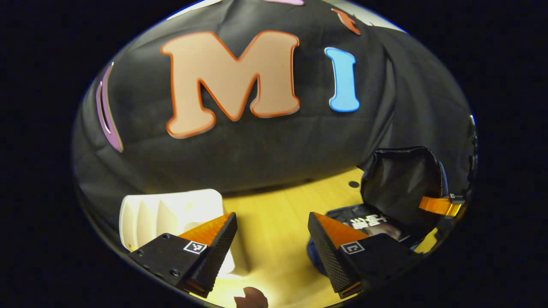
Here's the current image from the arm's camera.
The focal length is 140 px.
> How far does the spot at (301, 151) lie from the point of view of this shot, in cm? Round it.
42 centimeters or so.
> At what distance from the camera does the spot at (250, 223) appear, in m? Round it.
The spot at (250, 223) sits about 0.37 meters away.
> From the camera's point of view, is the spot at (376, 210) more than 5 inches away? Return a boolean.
True
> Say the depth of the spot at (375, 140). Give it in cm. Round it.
It's 53 centimeters away.
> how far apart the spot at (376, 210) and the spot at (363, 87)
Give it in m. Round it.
Looks like 0.48 meters.
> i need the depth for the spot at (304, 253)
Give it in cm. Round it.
Maybe 27 centimeters.
